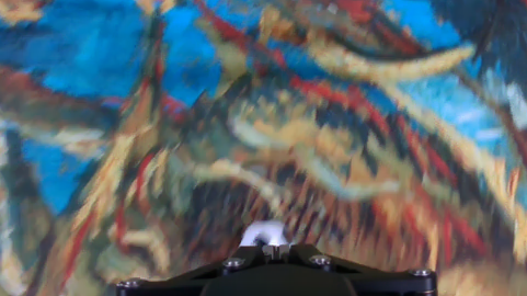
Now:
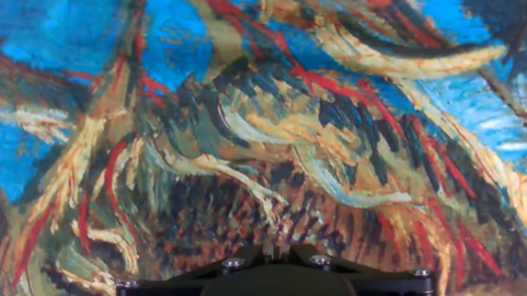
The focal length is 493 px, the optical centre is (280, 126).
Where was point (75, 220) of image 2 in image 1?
[112, 225]
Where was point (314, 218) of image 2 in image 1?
[318, 210]
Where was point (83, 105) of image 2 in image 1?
[115, 125]
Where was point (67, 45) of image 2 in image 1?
[98, 74]
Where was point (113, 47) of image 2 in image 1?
[137, 73]
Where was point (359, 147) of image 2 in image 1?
[352, 145]
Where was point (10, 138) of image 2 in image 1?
[54, 157]
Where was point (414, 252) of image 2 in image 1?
[406, 234]
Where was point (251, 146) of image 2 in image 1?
[259, 150]
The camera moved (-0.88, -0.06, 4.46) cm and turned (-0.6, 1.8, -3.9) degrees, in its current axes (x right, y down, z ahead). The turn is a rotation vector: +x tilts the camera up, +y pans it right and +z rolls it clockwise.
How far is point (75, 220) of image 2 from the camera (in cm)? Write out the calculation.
Match in image 1: (112, 225)
Lens distortion: small
Without the rotation = (112, 225) rotated by (0.6, -1.8, 3.9) degrees = (89, 208)
Shift in x = 89 - 75 = 14 px
Pixels from centre = 89 - 280 = -191 px
Depth = (focal length * move right - pixels from centre * move ahead) / shift = (493 * (-0.88) - (-191) * 4.46) / 14 = (-433.84 - (-851.86)) / 14 = 418.02 / 14 = 29.9 cm
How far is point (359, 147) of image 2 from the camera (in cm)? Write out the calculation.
Match in image 1: (352, 145)
Lens distortion: small
Without the rotation = (352, 145) rotated by (0.6, -1.8, 3.9) degrees = (335, 144)
Shift in x = 335 - 359 = -24 px
Pixels from centre = 335 - 280 = 55 px
Depth = (focal length * move right - pixels from centre * move ahead) / shift = (493 * (-0.88) - 55 * 4.46) / (-24) = (-433.84 - 245.3) / (-24) = -679.14 / (-24) = 28.3 cm
